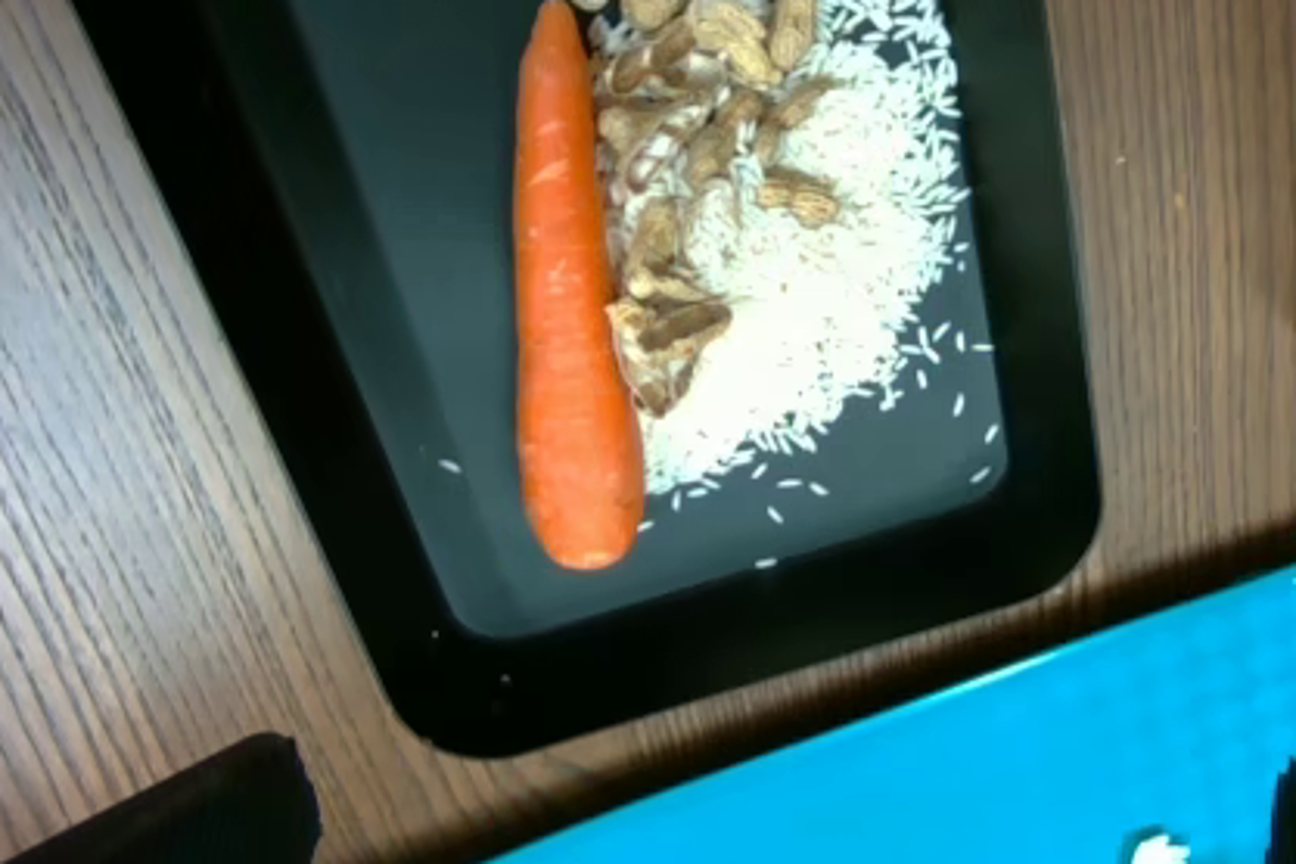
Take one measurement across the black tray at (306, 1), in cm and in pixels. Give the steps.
Actual span: about 19.4 cm
Edge pixels: (223, 318), (1064, 211)
Span in the image = sqrt((1064 - 223)^2 + (318 - 211)^2) = 848 px
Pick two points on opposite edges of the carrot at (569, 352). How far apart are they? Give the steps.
Actual span: about 12.9 cm
Edge pixels: (537, 22), (591, 566)
Span in the image = sqrt((591 - 537)^2 + (566 - 22)^2) = 547 px
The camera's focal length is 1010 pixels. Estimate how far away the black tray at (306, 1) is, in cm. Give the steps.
Depth = focal length * actual span / span in the image = 1010 * 19.4 / 848 = 23.1 cm
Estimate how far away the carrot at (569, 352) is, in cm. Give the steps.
Depth = focal length * actual span / span in the image = 1010 * 12.9 / 547 = 23.8 cm
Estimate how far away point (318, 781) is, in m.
0.294
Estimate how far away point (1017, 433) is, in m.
0.292
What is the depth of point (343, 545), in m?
0.244
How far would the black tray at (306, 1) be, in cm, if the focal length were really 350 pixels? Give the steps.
Depth = focal length * actual span / span in the image = 350 * 19.4 / 848 = 8.0 cm
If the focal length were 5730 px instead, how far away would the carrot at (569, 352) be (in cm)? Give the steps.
Depth = focal length * actual span / span in the image = 5730 * 12.9 / 547 = 135.1 cm
